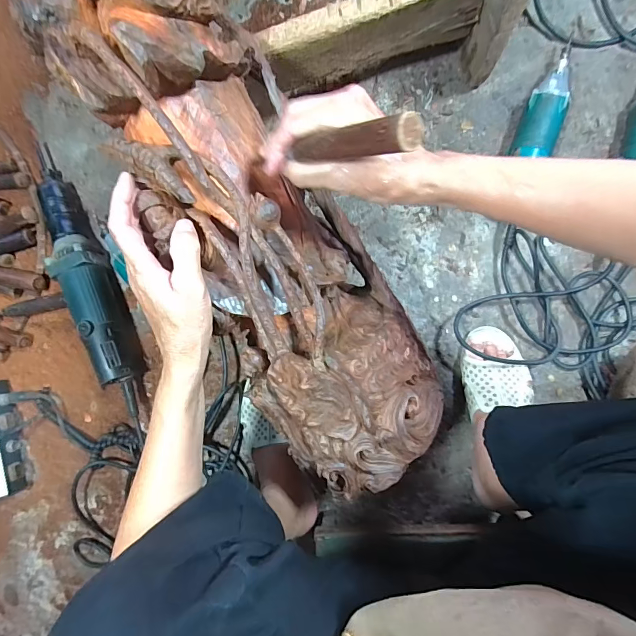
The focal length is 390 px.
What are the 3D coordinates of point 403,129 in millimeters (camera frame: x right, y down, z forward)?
(49, -110, 228)

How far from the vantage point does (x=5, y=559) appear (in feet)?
2.231

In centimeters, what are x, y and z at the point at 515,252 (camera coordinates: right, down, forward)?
(28.4, -9.4, 56.5)

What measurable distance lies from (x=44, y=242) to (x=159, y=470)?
0.494 meters

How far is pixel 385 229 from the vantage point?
0.582 m

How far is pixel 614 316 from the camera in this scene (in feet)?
1.803

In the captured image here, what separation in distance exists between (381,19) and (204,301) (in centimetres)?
36.1

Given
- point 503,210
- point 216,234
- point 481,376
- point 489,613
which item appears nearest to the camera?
point 489,613

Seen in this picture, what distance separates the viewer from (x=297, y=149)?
30.0cm

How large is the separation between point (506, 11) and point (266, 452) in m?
0.596

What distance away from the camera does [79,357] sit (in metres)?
0.633

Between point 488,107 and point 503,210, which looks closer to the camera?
point 503,210

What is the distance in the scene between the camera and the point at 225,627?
0.189 meters

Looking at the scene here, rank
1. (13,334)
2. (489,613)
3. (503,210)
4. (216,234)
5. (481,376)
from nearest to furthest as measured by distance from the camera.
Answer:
1. (489,613)
2. (503,210)
3. (216,234)
4. (481,376)
5. (13,334)

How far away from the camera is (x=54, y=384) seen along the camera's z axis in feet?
2.108

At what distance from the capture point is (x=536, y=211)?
25.5 cm

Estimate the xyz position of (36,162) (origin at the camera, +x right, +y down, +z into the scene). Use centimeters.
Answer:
(-45.6, -25.2, 63.5)

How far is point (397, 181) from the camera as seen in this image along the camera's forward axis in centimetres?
29.1

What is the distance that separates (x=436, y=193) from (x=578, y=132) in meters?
0.414

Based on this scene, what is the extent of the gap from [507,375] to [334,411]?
11.50 inches

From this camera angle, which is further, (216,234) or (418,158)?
(216,234)

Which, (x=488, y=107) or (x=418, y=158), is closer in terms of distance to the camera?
(x=418, y=158)

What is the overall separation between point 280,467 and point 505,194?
0.456 metres
